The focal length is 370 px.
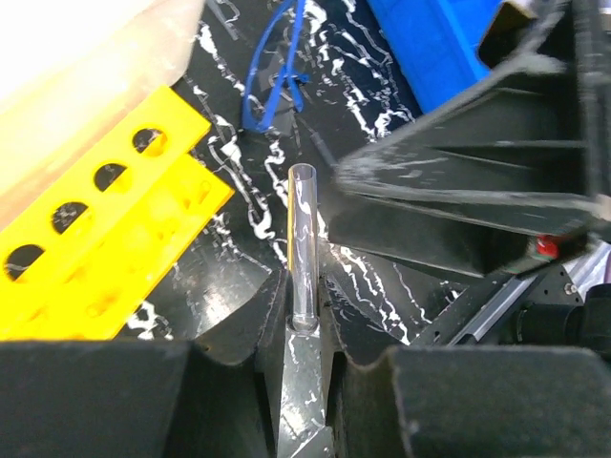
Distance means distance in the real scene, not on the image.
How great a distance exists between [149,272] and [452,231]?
221mm

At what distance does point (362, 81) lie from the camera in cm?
40.8

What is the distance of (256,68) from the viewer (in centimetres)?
36.1

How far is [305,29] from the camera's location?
0.392 meters

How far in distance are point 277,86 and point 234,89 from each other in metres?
0.051

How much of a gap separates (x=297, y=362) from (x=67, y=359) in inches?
12.48

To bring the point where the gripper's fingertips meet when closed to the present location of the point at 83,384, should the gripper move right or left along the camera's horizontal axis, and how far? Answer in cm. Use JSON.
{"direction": "left", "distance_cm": 1.7}

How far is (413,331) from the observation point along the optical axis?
383mm

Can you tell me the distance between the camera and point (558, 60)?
13.8cm

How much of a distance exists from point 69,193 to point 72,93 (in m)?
0.054

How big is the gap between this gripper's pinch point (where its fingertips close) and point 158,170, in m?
0.131

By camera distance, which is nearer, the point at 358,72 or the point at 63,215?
the point at 63,215

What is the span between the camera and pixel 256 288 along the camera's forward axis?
33.0 cm

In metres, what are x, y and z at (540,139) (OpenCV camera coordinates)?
(0.084, -0.033, 0.132)

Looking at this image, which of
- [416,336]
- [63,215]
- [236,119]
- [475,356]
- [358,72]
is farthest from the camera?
[358,72]

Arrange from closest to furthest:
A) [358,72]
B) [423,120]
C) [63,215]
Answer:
[423,120]
[63,215]
[358,72]

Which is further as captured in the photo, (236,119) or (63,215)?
(236,119)

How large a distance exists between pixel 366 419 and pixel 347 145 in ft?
1.169

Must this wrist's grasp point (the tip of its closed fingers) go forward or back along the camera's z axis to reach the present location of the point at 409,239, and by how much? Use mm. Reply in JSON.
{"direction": "forward", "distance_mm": 33}

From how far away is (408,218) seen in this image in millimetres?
186

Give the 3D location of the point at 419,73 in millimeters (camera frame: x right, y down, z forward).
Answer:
(125, -176, 411)

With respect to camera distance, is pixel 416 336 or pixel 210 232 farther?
pixel 416 336

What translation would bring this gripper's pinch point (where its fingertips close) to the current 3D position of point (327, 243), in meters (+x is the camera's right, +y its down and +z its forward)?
(0.022, -0.008, 0.212)

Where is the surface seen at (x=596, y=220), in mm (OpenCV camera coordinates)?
(94, -4, 119)

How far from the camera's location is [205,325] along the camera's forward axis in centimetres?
30.8

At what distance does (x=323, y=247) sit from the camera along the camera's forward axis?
35.9 centimetres

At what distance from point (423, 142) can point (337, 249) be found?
0.237m
